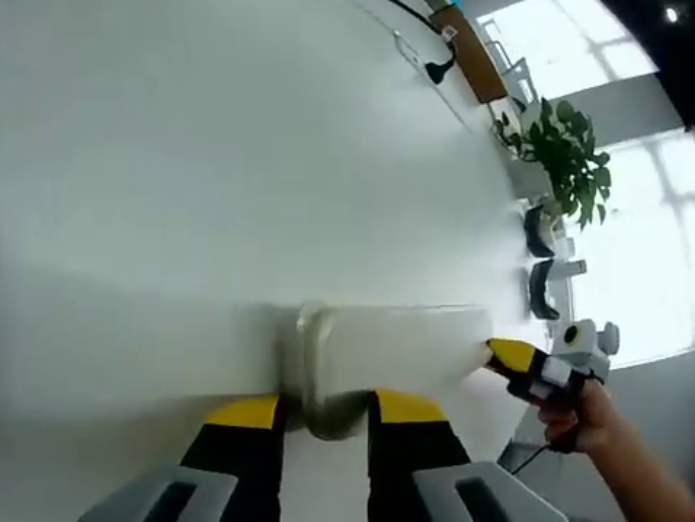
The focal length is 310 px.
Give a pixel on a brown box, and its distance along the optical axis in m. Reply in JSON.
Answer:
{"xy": [476, 47], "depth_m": 0.630}

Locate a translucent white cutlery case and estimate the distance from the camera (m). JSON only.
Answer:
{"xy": [383, 346], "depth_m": 0.131}

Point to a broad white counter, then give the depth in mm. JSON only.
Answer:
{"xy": [173, 165], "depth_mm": 107}

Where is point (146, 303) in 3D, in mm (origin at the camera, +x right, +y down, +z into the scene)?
(-71, 15, 92)

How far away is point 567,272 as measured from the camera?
3.361 ft

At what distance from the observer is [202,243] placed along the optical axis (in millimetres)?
114

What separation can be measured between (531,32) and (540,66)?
691 millimetres

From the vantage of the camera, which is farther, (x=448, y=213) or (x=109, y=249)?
(x=448, y=213)

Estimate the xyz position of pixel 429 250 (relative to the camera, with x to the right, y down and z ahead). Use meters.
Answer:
(0.073, -0.009, 0.266)

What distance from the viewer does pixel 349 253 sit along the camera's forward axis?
0.181m

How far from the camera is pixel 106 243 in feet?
0.273

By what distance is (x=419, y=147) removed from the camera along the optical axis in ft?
0.971

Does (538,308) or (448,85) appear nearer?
(448,85)

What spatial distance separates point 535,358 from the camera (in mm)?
235

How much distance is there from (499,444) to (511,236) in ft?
1.452

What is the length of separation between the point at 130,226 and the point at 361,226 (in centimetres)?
13.6

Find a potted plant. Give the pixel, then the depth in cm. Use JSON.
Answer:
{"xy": [560, 165], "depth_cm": 74.0}

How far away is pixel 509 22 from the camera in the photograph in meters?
2.837

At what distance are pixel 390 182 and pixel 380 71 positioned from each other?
136 millimetres

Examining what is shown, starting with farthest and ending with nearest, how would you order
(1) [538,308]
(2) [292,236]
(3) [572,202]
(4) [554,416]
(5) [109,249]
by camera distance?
(3) [572,202]
(1) [538,308]
(4) [554,416]
(2) [292,236]
(5) [109,249]

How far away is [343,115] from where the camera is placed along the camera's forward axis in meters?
0.204
